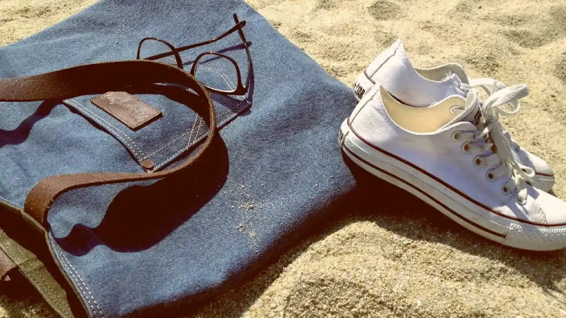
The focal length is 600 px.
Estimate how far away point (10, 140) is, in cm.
63.0
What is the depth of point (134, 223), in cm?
57.2
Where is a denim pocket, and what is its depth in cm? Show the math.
Position in the image: (162, 129)
Edge pixels: (67, 105), (249, 107)
Apparent span = sqrt((249 - 67)^2 + (107 - 105)^2) = 182 px
True span ≈ 18.9 cm
Distance from the camera = focal length * true span / apparent span = 600 * 18.9 / 182 = 62.3 cm
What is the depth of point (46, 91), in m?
0.652
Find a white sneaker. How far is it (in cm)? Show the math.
Position in the image: (435, 92)
Edge pixels: (376, 58), (552, 172)
Apparent span = sqrt((552 - 376)^2 + (172 - 58)^2) = 210 px
True span ≈ 24.7 cm
Distance from the camera = focal length * true span / apparent span = 600 * 24.7 / 210 = 70.6 cm
